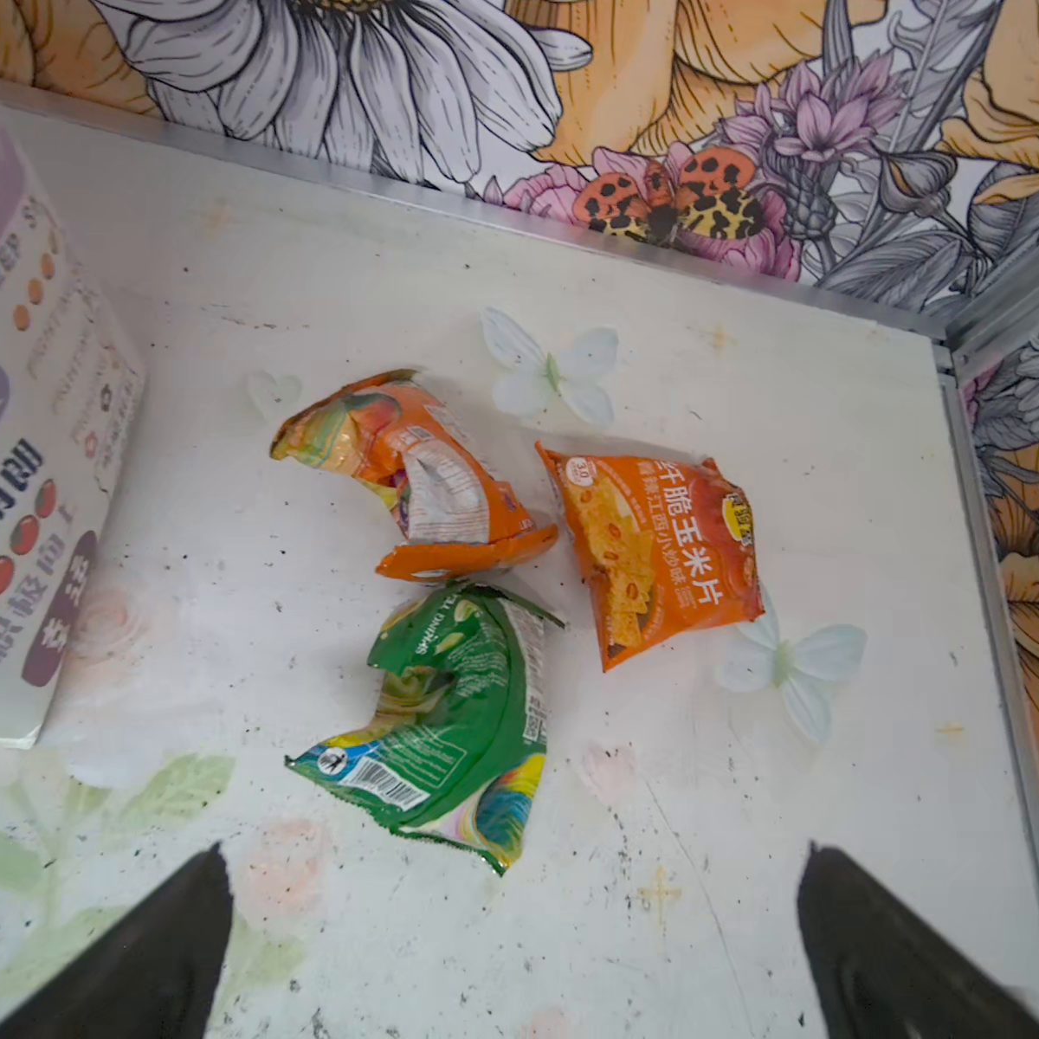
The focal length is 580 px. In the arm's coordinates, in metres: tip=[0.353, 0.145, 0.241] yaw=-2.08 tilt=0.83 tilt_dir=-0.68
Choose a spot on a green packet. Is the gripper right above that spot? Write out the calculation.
Green packet: pixel (442, 766)
Spot straight below the gripper: (440, 816)
Gap right in the image ≈ 0.000 m
Gap up in the image ≈ 0.019 m
Image right, in the arm's axes = (cos(yaw), sin(yaw)) = (cos(-2.08), sin(-2.08)) = (-0.487, -0.873)
Image up, in the arm's axes = (-sin(yaw), cos(yaw)) = (0.873, -0.487)
Move = gap right * image right + gap up * image up = 0.000 * (-0.487, -0.873) + 0.019 * (0.873, -0.487) = (0.017, -0.009) m
New position = tip + move = (0.353, 0.145) + (0.017, -0.009) = (0.370, 0.136) m
Distance to move = sqrt(0.017^2 + (-0.009)^2) = 0.019 m
Lined up (within 0.02 m)? 0.019 < 0.02, so yes
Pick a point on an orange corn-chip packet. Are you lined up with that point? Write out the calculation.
Orange corn-chip packet: pixel (656, 517)
Spot straight below the gripper: (440, 816)
Gap right in the image ≈ 0.127 m
Gap up in the image ≈ 0.152 m
Image right, in the arm's axes = (cos(yaw), sin(yaw)) = (cos(-2.08), sin(-2.08)) = (-0.487, -0.873)
Image up, in the arm's axes = (-sin(yaw), cos(yaw)) = (0.873, -0.487)
Move = gap right * image right + gap up * image up = 0.127 * (-0.487, -0.873) + 0.152 * (0.873, -0.487) = (0.071, -0.185) m
New position = tip + move = (0.353, 0.145) + (0.071, -0.185) = (0.424, -0.040) m
Distance to move = sqrt(0.071^2 + (-0.185)^2) = 0.198 m
Lined up (within 0.02 m)? 0.198 >= 0.02, so no
